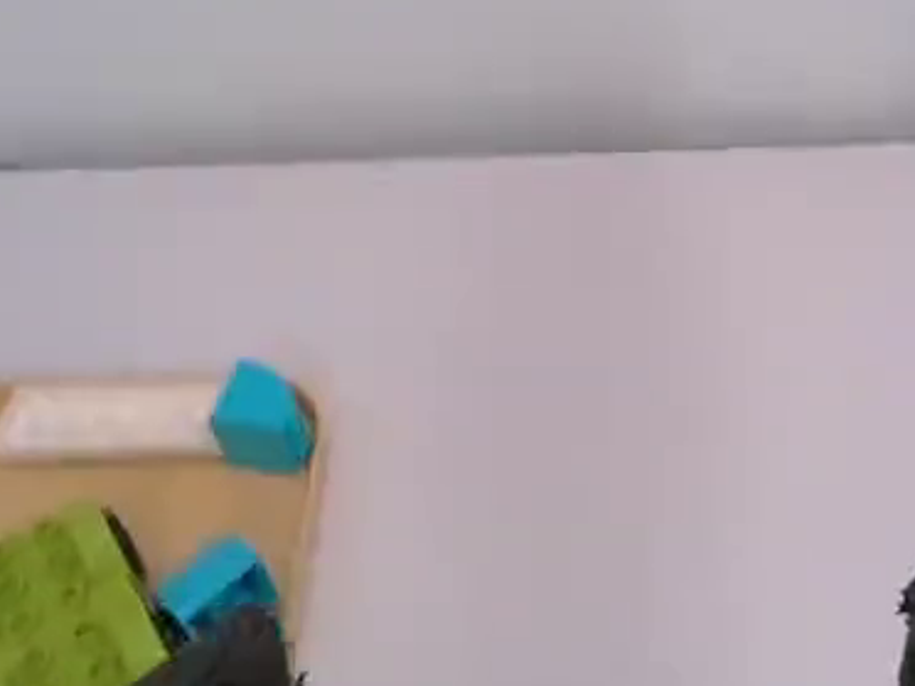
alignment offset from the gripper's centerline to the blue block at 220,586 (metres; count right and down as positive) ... (-0.125, 0.156)
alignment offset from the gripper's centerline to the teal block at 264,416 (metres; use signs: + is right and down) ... (-0.127, 0.131)
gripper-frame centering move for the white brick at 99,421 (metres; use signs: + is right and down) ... (-0.201, 0.144)
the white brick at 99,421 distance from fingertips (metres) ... 0.357
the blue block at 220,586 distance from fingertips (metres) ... 0.266
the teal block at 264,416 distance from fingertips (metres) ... 0.303
